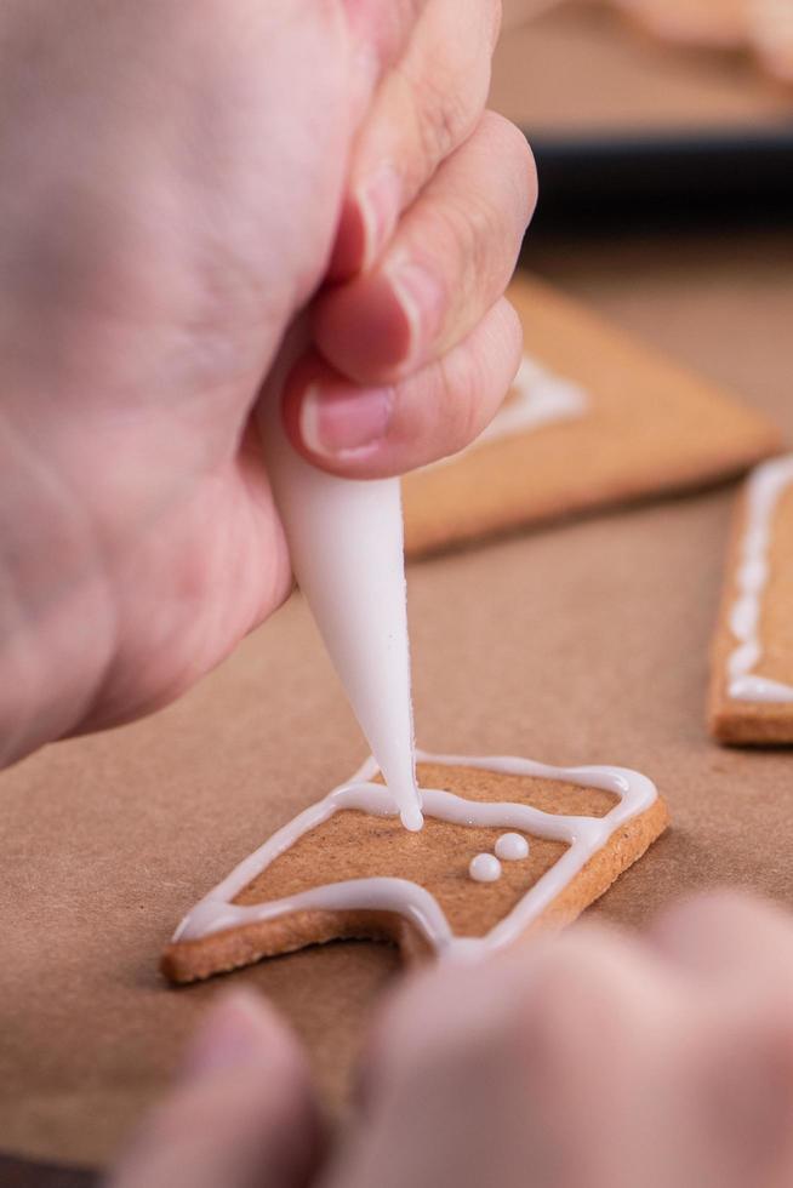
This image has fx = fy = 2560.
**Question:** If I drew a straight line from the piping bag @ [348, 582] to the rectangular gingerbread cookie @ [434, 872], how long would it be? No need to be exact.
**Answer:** around 40 millimetres

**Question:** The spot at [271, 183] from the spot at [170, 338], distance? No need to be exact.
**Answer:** around 23 millimetres

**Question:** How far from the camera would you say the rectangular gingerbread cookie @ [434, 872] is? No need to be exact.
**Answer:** around 332 millimetres

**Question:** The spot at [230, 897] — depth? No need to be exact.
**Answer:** around 331 millimetres

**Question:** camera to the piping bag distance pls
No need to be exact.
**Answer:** around 323 millimetres

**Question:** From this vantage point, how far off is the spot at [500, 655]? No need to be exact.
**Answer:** around 415 millimetres

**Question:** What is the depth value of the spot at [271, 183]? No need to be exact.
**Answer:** around 306 millimetres

